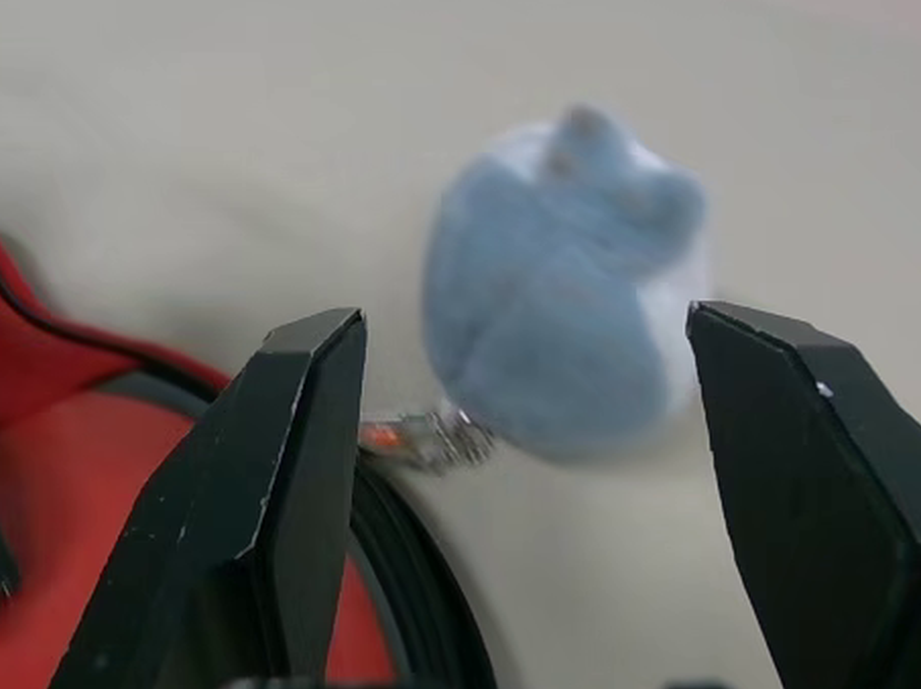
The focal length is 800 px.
The camera is separated from the charm by 17.1 centimeters.
The true width of the charm is 6.4 centimeters.
